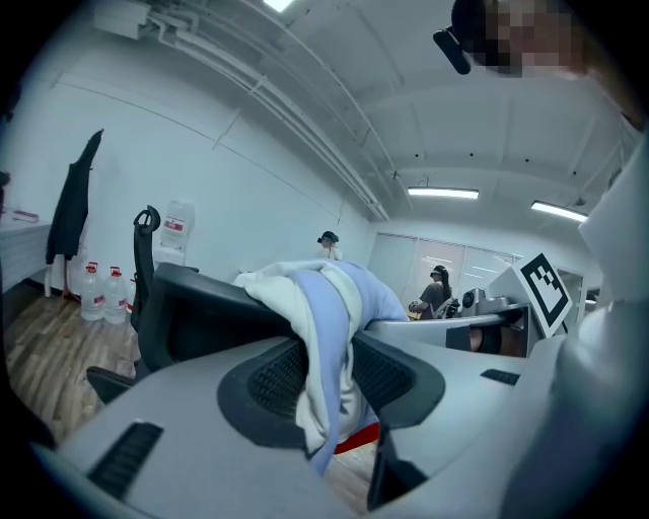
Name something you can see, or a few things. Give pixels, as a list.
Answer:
- blue hem (326, 375)

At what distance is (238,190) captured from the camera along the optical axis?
156.9 centimetres

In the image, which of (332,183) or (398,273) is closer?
(332,183)

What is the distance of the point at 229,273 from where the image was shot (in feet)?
5.554

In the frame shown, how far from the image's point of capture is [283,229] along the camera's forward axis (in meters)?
2.124

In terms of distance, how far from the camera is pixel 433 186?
2.761m

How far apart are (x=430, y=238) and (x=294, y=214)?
2788 millimetres

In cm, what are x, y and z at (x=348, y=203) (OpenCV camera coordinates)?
(49.5, -111.9, 309.0)

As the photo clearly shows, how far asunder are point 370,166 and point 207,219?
323.8 cm

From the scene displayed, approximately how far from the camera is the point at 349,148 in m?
2.563

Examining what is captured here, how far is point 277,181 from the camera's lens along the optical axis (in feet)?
6.231

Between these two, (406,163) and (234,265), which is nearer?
(234,265)

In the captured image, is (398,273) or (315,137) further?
(398,273)

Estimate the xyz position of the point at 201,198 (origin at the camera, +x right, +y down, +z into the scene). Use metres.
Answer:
(-1.292, -0.613, 1.294)

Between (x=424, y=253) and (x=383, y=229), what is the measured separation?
1.133 m

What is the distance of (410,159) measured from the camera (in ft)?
8.136

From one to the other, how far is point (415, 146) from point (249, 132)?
264.5 centimetres

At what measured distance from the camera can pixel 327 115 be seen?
6.523 ft
